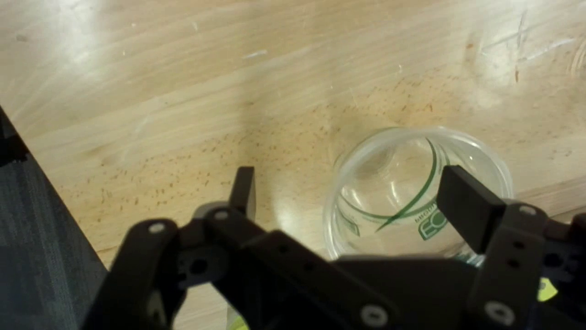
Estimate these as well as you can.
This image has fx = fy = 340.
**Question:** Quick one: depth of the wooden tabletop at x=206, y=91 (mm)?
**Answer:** 245 mm

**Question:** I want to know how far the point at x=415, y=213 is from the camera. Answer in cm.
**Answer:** 28.0 cm

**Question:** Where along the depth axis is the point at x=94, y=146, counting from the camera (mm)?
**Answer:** 258 mm

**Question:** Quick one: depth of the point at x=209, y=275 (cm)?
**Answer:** 11.0 cm

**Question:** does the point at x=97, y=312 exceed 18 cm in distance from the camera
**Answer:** No

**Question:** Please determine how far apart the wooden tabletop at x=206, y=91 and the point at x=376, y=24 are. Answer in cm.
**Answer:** 12.9 cm

